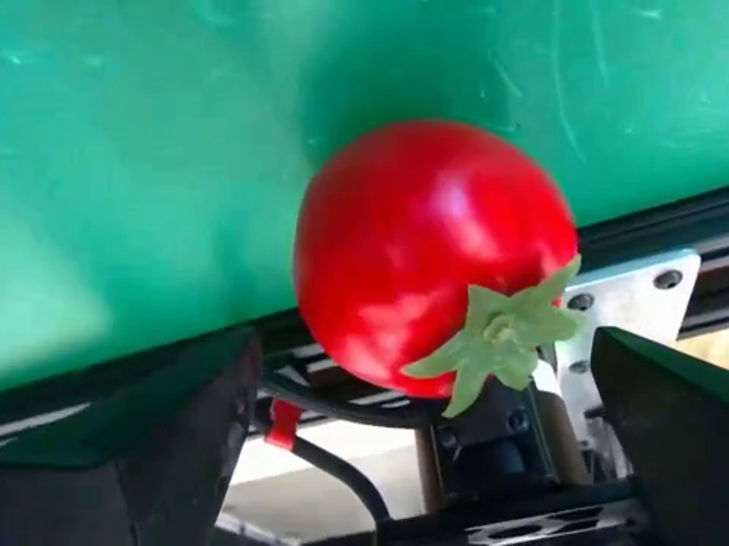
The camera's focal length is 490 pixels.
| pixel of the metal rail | (699,249) |
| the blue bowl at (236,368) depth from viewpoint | not in view |
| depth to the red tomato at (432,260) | 100 millimetres |
